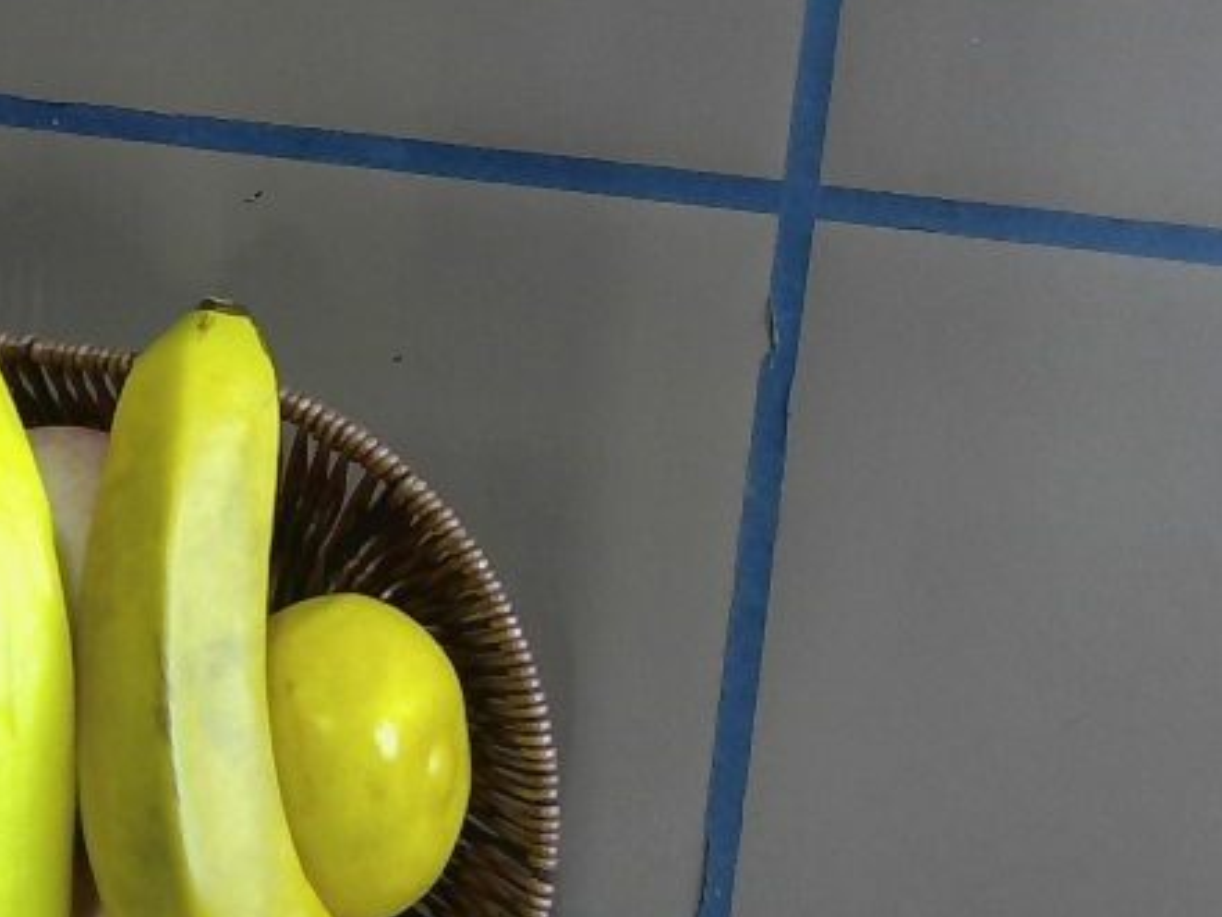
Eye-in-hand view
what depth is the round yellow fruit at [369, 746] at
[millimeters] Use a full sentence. The camera is separated from the round yellow fruit at [369, 746] by 294 millimeters.
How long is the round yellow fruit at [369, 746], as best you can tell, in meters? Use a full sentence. Tip to tip, the round yellow fruit at [369, 746] measures about 0.077 meters.
